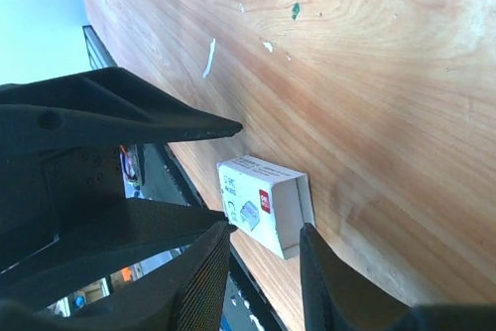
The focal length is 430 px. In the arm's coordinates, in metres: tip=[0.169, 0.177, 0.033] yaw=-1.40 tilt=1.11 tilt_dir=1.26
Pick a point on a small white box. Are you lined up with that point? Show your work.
Small white box: pixel (265, 192)
Spot straight below the gripper: (321, 214)
Offset right in the image: about -0.013 m
Offset up in the image: about 0.007 m
Image right, in the arm's axes = (cos(yaw), sin(yaw)) = (cos(-1.40), sin(-1.40)) = (0.170, -0.985)
Image up, in the arm's axes = (-sin(yaw), cos(yaw)) = (0.985, 0.170)
Move = offset right * image right + offset up * image up = -0.013 * (0.170, -0.985) + 0.007 * (0.985, 0.170) = (0.005, 0.014) m
Goal = tip + move = (0.169, 0.177) + (0.005, 0.014) = (0.174, 0.191) m
Length of the move = sqrt(0.005^2 + 0.014^2) = 0.015 m
Lined up (within 0.02 m)? 0.015 < 0.02, so yes
